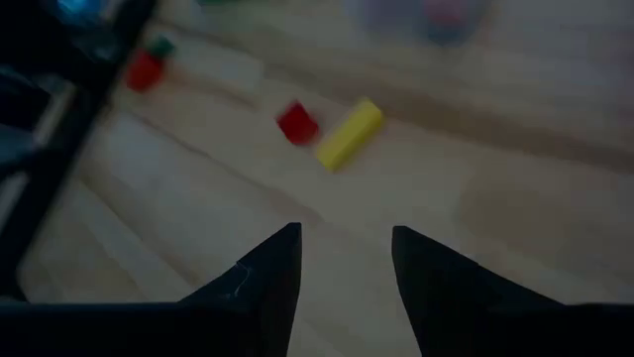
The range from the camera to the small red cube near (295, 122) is 0.323 metres.
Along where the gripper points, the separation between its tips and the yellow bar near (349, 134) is 0.204 metres.
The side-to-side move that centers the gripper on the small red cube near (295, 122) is 0.036 metres to the left.
